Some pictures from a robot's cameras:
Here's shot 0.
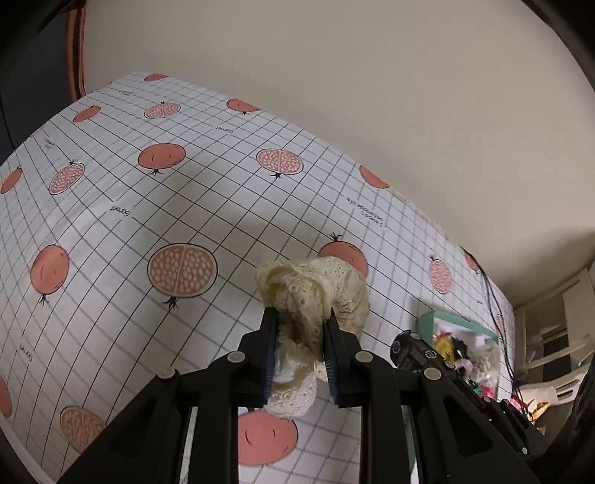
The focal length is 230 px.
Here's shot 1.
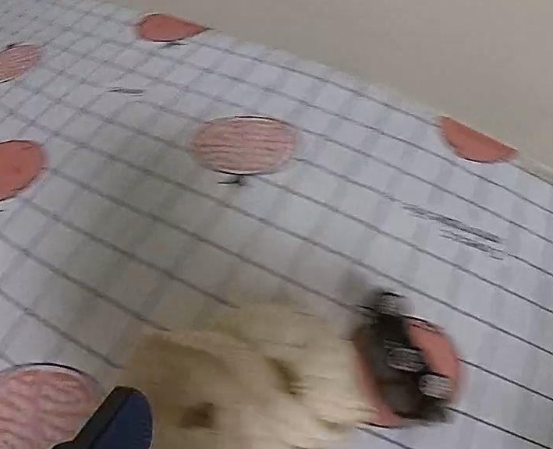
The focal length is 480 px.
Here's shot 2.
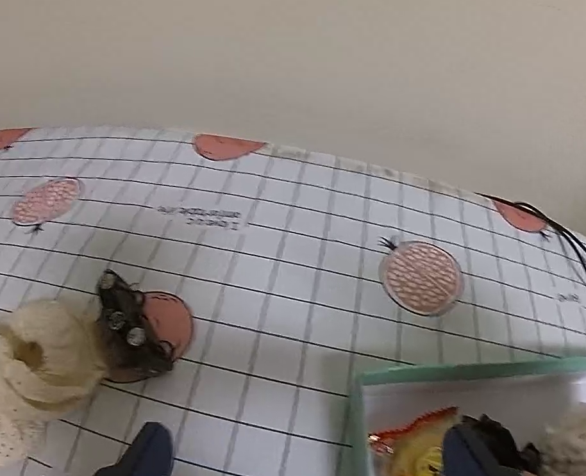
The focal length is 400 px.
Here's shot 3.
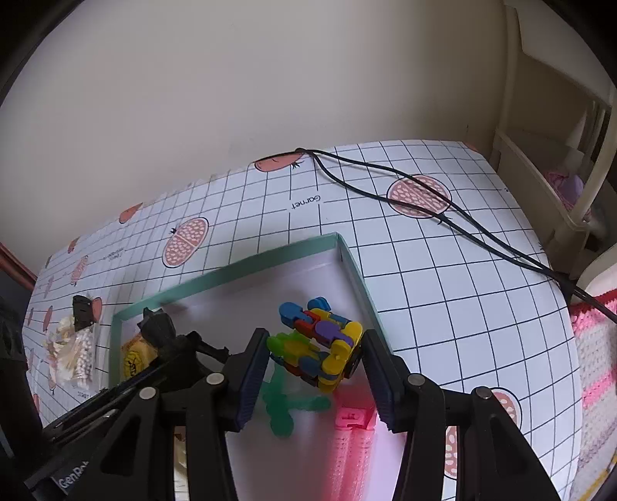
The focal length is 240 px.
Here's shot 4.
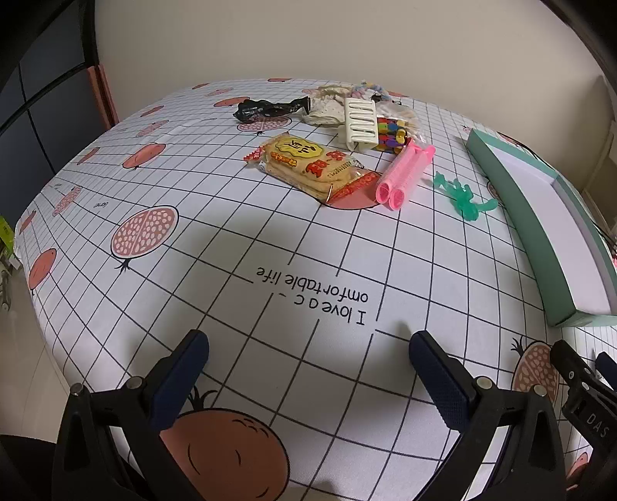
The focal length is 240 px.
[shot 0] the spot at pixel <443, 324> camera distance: 26.8 cm.
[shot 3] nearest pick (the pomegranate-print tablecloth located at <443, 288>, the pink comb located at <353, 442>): The pink comb.
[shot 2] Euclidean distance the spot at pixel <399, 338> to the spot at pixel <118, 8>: 39.8 cm.
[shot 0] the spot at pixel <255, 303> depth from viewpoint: 21.5 cm.
